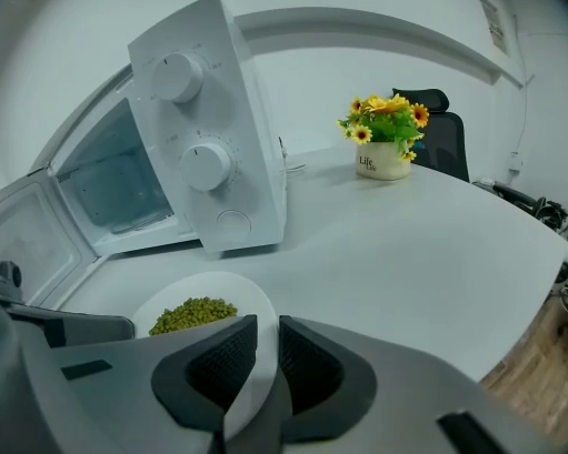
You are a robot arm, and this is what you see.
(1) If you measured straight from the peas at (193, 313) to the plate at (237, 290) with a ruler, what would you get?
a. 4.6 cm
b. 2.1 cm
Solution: a.
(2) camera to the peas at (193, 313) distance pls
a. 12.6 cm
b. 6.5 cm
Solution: a.
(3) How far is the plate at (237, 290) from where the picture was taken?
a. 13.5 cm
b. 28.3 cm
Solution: a.
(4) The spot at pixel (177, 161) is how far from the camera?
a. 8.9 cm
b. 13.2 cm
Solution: b.
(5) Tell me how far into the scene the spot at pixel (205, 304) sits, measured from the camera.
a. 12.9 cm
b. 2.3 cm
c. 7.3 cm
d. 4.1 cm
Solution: a.
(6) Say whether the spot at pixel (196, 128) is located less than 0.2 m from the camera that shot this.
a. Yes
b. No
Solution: a.
